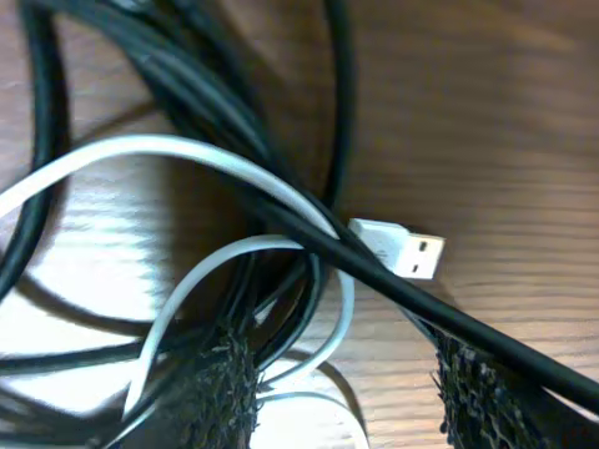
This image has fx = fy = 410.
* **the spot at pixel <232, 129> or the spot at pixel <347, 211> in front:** The spot at pixel <232, 129>
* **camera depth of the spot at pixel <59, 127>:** 8.9cm
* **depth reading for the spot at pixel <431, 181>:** 10.5cm
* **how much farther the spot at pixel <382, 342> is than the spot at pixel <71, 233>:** 2.1cm
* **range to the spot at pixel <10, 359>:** 10.0cm
